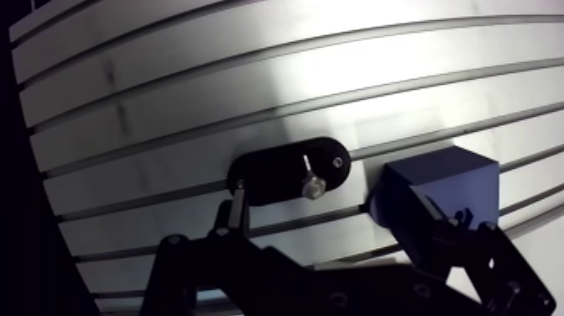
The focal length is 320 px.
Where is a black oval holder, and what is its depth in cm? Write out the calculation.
Position in the image: (268, 178)
Edge pixels: (227, 187), (350, 160)
Size in pixels = √((350 - 227)² + (187 - 160)²) = 126 px
Real size ≈ 10.4 cm
Distance = focal length · real size / size in pixels = 320 · 10.4 / 126 = 26.4 cm
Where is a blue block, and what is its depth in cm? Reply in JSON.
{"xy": [441, 189], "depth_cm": 20.2}
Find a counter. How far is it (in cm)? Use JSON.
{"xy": [168, 109], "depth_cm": 26.3}
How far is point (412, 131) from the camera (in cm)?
26.1
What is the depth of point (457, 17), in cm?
23.7
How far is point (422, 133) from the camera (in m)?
0.261
